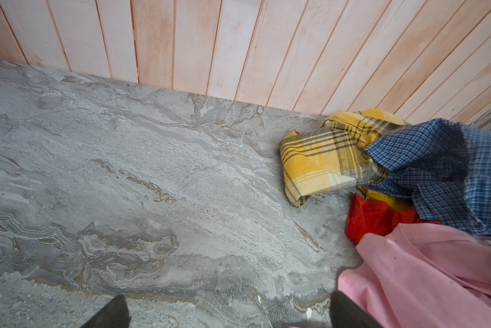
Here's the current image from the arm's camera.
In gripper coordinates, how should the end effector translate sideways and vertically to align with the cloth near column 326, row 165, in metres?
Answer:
The in-plane displacement from the gripper axis to the cloth near column 326, row 165 amounts to 0.147 metres to the right and 0.020 metres down.
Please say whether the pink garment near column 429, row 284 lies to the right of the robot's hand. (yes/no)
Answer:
yes
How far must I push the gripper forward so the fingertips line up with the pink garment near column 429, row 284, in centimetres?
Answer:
Approximately 7.2 centimetres.
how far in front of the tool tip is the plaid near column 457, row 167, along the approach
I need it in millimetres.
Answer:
163 millimetres more.
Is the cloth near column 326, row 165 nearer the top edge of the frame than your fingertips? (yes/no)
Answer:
Yes.
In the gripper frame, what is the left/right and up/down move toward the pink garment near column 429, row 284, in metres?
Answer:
It's 0.194 metres to the right and 0.077 metres down in the gripper's frame.
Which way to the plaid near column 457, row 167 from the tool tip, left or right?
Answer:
I'm going with right.
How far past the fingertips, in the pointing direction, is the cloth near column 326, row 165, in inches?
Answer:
The cloth near column 326, row 165 is 8.7 inches ahead.
